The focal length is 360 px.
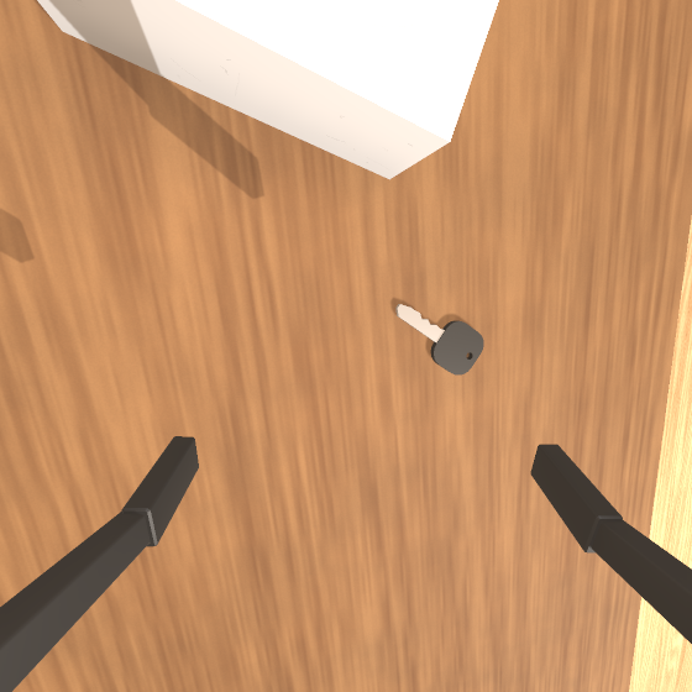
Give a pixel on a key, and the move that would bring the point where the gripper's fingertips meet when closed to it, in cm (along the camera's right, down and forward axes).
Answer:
(447, 341), offset (4.7, -3.7, 7.6)

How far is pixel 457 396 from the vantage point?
0.203 meters

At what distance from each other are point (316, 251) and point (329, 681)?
25.6 centimetres

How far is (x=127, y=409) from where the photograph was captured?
162mm

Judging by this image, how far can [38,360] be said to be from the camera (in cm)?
15.0

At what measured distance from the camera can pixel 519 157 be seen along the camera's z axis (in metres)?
0.182

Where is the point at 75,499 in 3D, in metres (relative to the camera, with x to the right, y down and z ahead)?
(-0.122, 0.070, 0.165)

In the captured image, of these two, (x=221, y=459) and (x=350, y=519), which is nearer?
(x=221, y=459)

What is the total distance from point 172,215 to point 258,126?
0.051 metres

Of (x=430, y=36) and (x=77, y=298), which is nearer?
(x=430, y=36)

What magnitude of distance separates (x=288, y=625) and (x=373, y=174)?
9.68 inches

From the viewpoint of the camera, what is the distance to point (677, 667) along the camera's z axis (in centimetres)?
145.6

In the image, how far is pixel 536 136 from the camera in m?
0.182

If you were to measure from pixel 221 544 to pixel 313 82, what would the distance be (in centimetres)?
20.4

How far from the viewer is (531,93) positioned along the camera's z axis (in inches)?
6.95

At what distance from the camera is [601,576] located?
0.873 ft

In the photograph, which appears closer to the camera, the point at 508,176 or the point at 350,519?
the point at 508,176

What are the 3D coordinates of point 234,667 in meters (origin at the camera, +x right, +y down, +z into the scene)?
(-0.063, 0.181, 0.205)
